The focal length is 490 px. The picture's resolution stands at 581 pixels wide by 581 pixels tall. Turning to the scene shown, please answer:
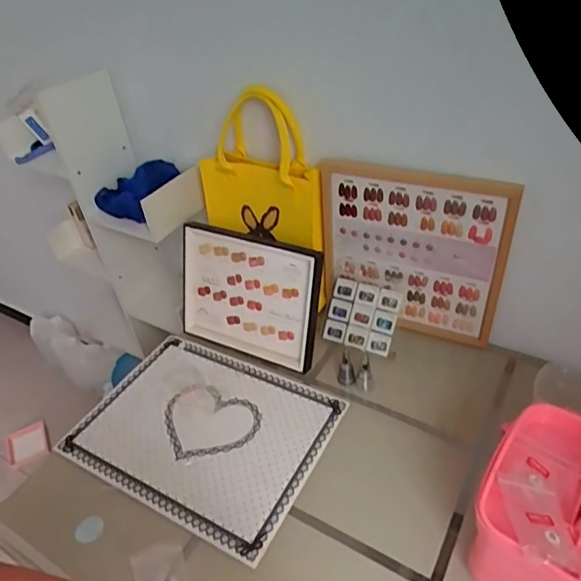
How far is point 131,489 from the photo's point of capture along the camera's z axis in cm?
72.7

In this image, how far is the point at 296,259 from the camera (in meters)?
0.806

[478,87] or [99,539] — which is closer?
[99,539]

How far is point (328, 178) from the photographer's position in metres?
0.859

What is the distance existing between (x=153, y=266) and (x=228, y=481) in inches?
23.09

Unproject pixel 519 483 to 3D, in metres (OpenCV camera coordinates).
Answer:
(0.254, 0.214, 0.545)

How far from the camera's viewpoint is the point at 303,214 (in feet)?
2.832

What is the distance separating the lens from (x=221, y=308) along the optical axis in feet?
3.065

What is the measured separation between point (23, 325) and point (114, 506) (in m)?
1.426

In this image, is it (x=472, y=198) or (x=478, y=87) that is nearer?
(x=472, y=198)

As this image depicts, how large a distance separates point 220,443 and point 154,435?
4.43 inches

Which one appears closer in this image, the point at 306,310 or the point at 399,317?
the point at 306,310

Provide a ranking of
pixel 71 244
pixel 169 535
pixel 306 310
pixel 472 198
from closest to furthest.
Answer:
pixel 169 535 → pixel 472 198 → pixel 306 310 → pixel 71 244

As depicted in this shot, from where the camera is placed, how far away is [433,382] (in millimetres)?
872

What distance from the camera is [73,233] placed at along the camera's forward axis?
1164mm

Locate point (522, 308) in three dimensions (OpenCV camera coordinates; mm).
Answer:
(415, 33, 877)

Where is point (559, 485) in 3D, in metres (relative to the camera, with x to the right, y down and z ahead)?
(0.309, 0.224, 0.563)

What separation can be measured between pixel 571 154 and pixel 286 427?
68.4 centimetres

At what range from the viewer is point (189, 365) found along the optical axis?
0.907m

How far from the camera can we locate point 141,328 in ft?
4.137

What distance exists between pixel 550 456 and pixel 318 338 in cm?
43.3

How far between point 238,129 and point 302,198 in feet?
0.589

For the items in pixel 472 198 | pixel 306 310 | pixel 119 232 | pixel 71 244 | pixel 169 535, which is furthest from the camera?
pixel 71 244
